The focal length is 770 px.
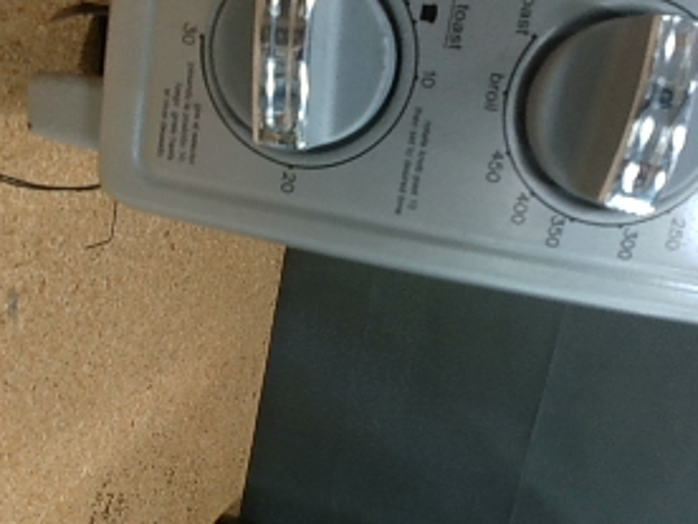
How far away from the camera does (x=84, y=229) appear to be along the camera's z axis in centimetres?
30.0

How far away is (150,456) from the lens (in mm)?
409

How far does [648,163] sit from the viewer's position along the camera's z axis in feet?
0.421

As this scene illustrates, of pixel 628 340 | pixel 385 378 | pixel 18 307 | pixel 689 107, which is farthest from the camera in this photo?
pixel 385 378

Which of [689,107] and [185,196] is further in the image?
[185,196]

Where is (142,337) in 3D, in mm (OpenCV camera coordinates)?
(-97, 36, 367)

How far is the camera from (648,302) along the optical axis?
156 mm

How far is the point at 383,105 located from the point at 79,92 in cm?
7.5

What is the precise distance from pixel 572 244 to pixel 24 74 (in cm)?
18.4

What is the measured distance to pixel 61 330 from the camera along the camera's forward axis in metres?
0.302

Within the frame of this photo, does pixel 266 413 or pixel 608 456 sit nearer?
pixel 608 456

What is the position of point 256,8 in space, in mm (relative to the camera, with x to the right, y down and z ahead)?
(-16, -44, 136)

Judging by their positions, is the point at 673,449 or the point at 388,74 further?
the point at 673,449

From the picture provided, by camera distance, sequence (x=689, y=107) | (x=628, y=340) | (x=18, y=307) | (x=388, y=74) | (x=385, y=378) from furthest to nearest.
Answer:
(x=385, y=378), (x=628, y=340), (x=18, y=307), (x=388, y=74), (x=689, y=107)

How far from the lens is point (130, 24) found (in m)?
0.159

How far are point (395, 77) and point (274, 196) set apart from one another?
0.112ft

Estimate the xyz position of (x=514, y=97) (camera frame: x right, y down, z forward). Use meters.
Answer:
(0.032, -0.032, 0.148)

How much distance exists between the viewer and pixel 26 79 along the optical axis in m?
0.249

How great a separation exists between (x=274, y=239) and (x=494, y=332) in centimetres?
36.5

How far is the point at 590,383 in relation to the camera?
1.617ft

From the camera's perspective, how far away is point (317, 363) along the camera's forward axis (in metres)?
0.550

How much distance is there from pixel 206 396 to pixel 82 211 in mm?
196
